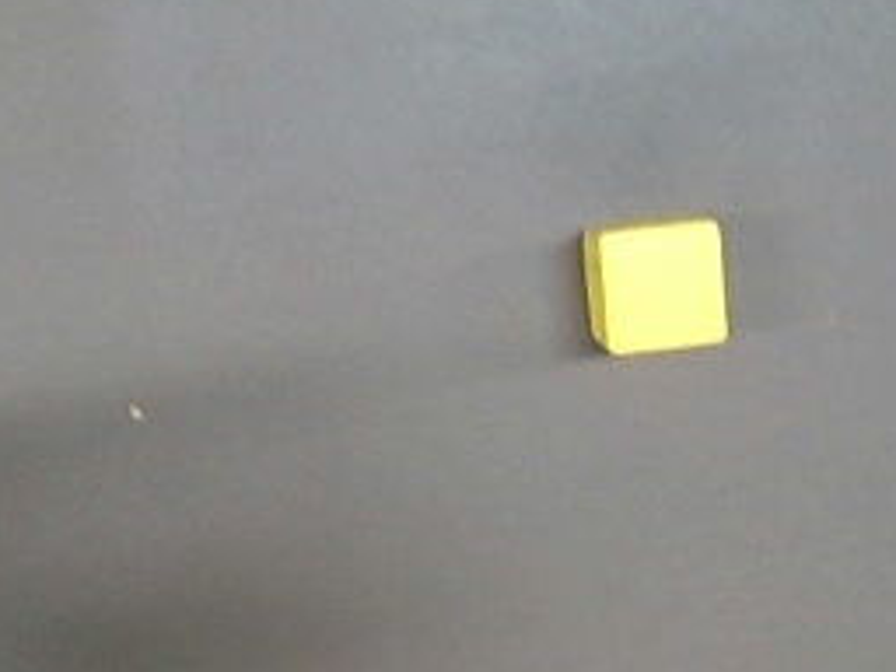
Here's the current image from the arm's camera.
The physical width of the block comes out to 0.057 m.
